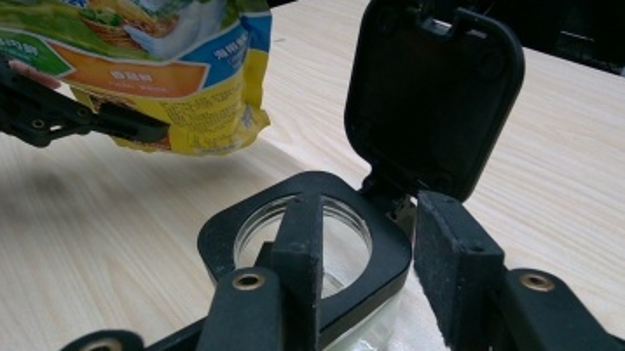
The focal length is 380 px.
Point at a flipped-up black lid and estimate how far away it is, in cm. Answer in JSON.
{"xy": [437, 72], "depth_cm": 13.5}
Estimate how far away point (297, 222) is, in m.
0.086
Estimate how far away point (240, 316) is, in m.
0.061
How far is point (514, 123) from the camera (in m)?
0.370
